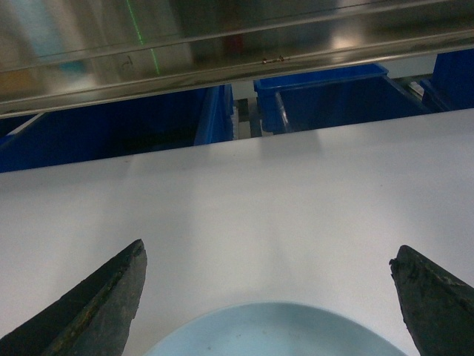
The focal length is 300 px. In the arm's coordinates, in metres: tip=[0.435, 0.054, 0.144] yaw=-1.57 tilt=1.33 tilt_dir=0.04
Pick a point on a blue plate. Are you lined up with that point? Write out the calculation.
Blue plate: at (274, 329)
Going straight down, the gripper lands at: (281, 340)
Offset right in the picture ≈ -0.003 m
Offset up in the picture ≈ 0.005 m
Picture right, in the arm's axes = (cos(yaw), sin(yaw)) = (cos(-1.57), sin(-1.57)) = (0.001, -1.000)
Picture up, in the arm's axes = (-sin(yaw), cos(yaw)) = (1.000, 0.001)
Move = offset right × picture right + offset up × picture up = -0.003 × (0.001, -1.000) + 0.005 × (1.000, 0.001) = (0.005, 0.003) m
Goal = tip + move = (0.435, 0.054) + (0.005, 0.003) = (0.440, 0.057) m
Length of the move = √(0.005² + 0.003²) = 0.006 m
Lined up (within 0.02 m)? 0.006 < 0.02, so yes
